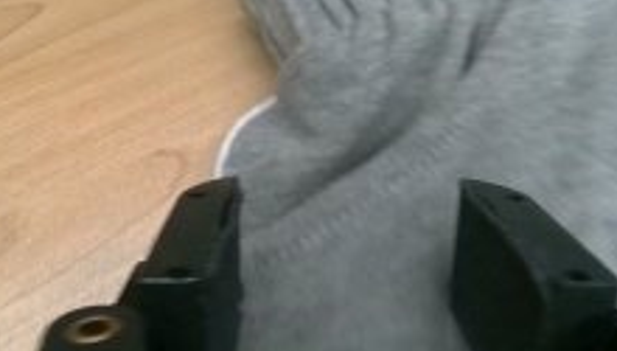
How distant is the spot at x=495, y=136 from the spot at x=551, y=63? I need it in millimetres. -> Roughly 33 millimetres.
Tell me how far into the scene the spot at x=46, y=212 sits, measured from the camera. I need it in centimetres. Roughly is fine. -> Roughly 14 centimetres.
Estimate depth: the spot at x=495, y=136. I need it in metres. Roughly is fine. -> Roughly 0.14 metres.
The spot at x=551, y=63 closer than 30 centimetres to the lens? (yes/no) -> Yes.
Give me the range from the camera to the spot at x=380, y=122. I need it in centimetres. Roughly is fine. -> Roughly 15 centimetres.
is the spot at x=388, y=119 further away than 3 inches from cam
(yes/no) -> Yes.
